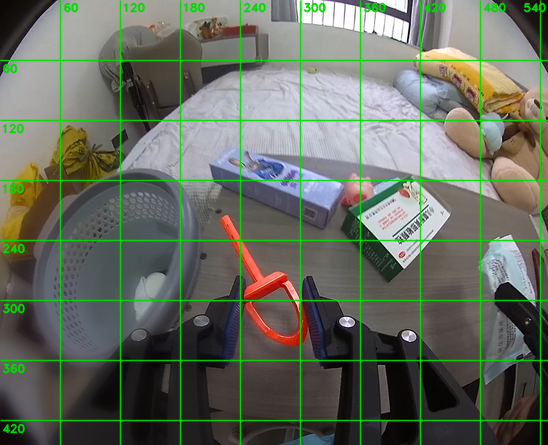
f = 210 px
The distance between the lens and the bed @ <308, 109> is 63.2cm.
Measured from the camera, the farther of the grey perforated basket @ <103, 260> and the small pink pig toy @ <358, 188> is the grey perforated basket.
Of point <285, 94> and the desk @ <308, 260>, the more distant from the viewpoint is point <285, 94>.
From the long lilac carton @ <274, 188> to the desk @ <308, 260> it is 7.9cm.
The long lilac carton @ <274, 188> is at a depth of 21.1cm.
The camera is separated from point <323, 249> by 20.4cm.
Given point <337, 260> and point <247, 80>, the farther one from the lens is point <247, 80>.
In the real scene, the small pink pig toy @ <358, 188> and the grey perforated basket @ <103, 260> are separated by 41.7cm, point to point.
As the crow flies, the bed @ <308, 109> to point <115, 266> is 71.4cm.
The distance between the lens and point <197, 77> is 87.1cm.
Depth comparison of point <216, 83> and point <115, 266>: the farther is point <216, 83>.
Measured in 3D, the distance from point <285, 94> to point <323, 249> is 78.1cm.
